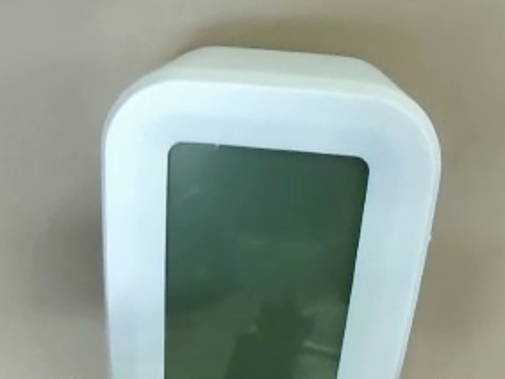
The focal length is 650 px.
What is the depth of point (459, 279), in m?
0.181
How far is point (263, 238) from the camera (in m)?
0.132
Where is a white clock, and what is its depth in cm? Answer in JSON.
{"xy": [270, 177], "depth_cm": 12.7}
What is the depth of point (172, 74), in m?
0.122
